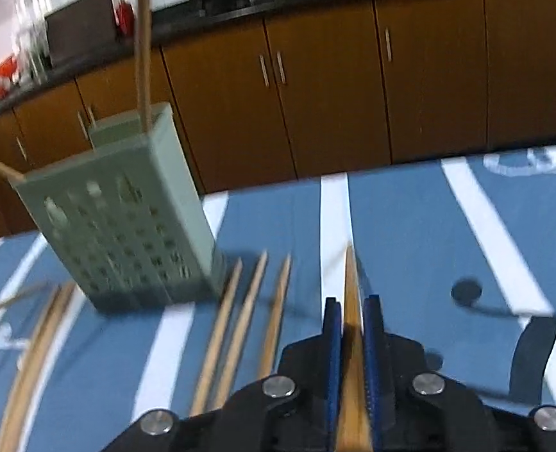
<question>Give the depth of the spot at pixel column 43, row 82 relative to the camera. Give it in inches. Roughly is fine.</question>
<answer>53 inches.</answer>
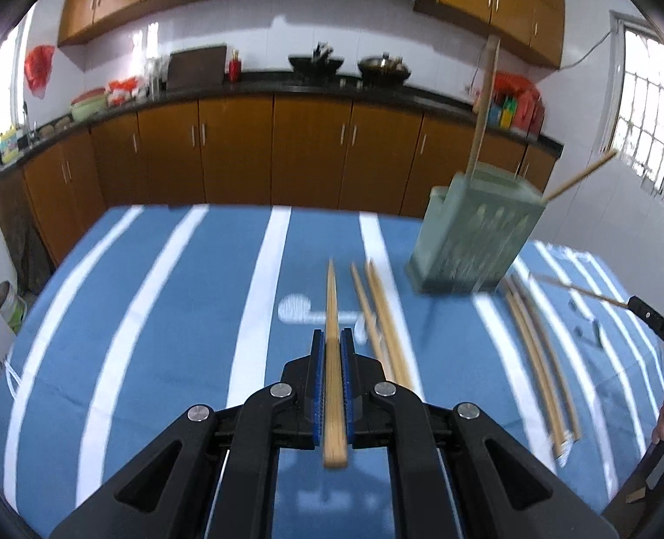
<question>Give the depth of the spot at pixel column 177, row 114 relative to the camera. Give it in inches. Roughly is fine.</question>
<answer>40 inches.</answer>
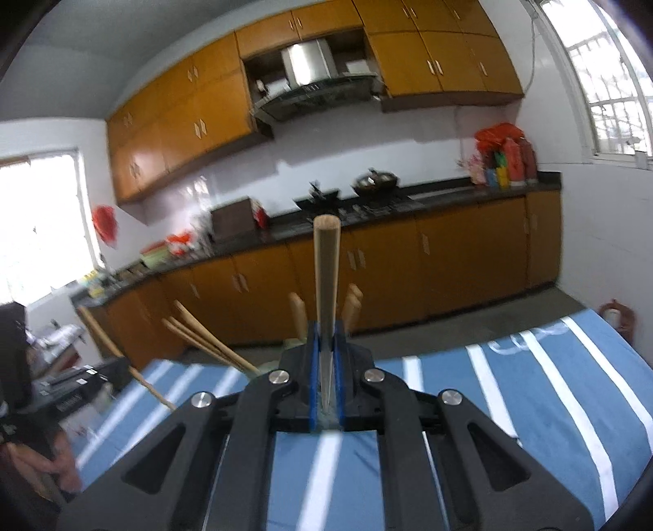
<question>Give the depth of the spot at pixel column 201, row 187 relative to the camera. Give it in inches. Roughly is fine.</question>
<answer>79 inches.</answer>
